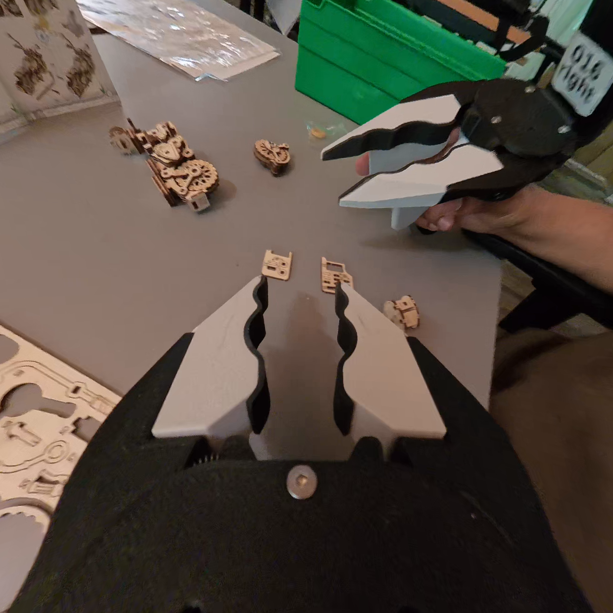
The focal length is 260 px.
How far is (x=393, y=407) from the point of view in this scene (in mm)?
69

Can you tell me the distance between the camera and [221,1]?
0.509 meters

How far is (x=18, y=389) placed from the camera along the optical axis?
0.133m

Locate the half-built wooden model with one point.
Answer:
(169, 162)

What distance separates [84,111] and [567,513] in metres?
0.495

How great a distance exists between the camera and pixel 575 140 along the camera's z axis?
0.539 feet

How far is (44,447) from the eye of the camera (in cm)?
12.3

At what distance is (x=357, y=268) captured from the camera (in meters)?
0.241

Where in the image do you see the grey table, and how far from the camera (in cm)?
(99, 282), 17.2 cm

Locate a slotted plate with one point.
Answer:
(333, 275)

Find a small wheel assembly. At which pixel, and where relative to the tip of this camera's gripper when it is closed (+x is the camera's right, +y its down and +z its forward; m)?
[403, 312], offset (0.078, 0.019, 0.056)

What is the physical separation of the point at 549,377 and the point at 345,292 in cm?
22.1

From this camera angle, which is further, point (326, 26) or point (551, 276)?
point (326, 26)

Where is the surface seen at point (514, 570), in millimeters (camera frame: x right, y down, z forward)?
(32, 41, 40)

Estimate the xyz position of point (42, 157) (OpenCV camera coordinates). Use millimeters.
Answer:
(-216, -122, 210)

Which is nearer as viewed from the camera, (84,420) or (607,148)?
(84,420)

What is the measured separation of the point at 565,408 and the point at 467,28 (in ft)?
5.335

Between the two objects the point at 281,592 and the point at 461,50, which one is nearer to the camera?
the point at 281,592

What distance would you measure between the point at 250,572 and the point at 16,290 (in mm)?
211

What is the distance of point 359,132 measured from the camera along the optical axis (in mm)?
173

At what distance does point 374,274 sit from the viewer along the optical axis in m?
0.243

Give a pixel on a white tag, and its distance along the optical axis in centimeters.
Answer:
(580, 74), 15.6 centimeters

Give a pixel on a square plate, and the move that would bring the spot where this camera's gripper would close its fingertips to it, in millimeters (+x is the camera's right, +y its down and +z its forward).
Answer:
(277, 265), offset (-24, -20, 62)
